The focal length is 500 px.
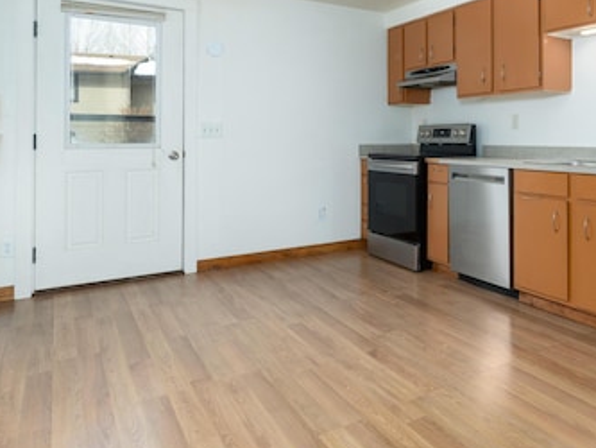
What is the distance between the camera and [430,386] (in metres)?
2.18

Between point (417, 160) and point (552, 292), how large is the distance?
5.14 ft

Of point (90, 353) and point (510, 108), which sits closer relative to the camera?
point (90, 353)

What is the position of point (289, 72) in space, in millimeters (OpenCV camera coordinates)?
(-58, -1375, 4516)

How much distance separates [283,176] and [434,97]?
164 centimetres

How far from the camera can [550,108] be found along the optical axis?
10.9ft

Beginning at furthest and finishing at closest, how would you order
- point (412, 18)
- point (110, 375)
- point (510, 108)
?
1. point (412, 18)
2. point (510, 108)
3. point (110, 375)

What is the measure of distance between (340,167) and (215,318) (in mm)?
2103

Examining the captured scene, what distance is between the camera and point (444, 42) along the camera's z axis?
393cm

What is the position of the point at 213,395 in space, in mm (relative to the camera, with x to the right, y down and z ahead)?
(-317, 699, 2310)

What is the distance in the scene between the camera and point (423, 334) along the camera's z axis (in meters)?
2.75

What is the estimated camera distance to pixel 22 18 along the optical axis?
12.3 feet

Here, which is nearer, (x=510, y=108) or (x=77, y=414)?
(x=77, y=414)

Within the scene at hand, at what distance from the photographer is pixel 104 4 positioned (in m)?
3.92

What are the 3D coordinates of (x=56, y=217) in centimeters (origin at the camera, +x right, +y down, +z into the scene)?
(-165, -8, 403)

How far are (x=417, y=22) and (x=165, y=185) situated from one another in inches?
101

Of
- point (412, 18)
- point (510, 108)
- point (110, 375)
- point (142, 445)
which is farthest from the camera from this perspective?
point (412, 18)

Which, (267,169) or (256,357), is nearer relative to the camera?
(256,357)

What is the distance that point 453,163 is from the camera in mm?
3563

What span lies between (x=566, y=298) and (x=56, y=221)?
11.5 ft

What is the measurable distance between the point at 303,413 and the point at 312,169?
2897mm

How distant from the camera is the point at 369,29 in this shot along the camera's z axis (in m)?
4.77

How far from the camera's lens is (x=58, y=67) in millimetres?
3875
